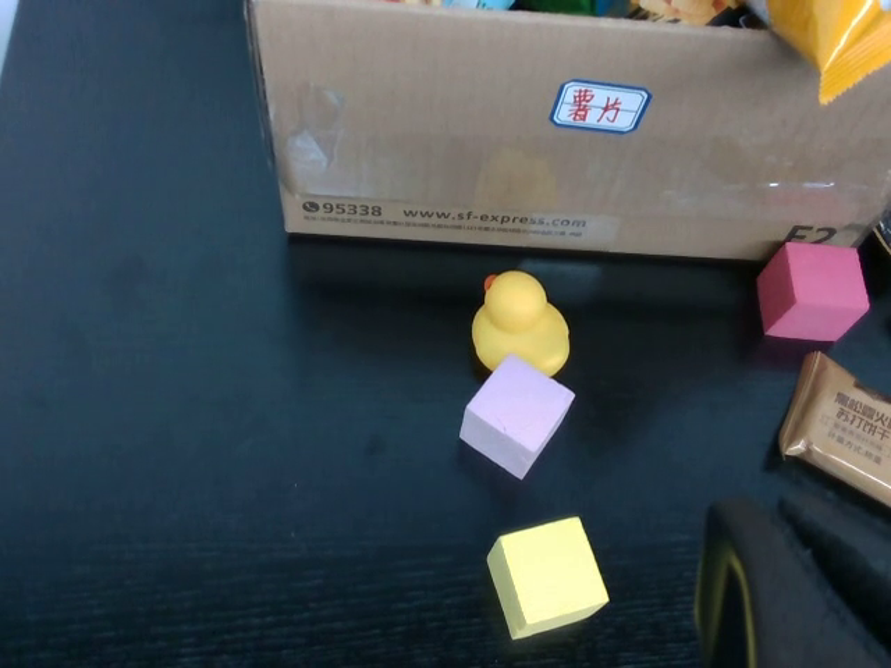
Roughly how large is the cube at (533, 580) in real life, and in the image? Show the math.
Physical span ≈ 4.4 cm
Edge pixels: (498, 591), (595, 561)
Span in pixels = √((595 − 498)² + (591 − 561)²) = 102 px
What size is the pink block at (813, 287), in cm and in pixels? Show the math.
Physical span ≈ 4.9 cm
Edge pixels: (809, 339), (817, 246)
Span in pixels = √((817 − 809)² + (339 − 246)²) = 93 px
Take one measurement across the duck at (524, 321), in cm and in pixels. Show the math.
Physical span ≈ 4.7 cm
Edge pixels: (476, 316), (567, 327)
Span in pixels = √((567 − 476)² + (327 − 316)²) = 92 px
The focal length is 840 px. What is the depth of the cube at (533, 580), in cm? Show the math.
Depth = focal length × physical span ÷ span in pixels = 840 × 4.4 ÷ 102 = 36.2 cm
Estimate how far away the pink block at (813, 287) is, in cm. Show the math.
Depth = focal length × physical span ÷ span in pixels = 840 × 4.9 ÷ 93 = 44.3 cm
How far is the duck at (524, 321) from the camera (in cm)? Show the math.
Depth = focal length × physical span ÷ span in pixels = 840 × 4.7 ÷ 92 = 42.9 cm
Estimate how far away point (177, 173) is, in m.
0.48
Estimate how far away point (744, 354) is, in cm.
44.6
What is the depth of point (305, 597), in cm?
36.4
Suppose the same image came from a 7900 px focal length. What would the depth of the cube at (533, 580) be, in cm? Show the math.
Depth = focal length × physical span ÷ span in pixels = 7900 × 4.4 ÷ 102 = 340.8 cm
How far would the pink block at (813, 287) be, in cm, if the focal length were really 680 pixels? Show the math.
Depth = focal length × physical span ÷ span in pixels = 680 × 4.9 ÷ 93 = 35.8 cm
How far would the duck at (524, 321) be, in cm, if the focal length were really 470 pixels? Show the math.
Depth = focal length × physical span ÷ span in pixels = 470 × 4.7 ÷ 92 = 24.0 cm
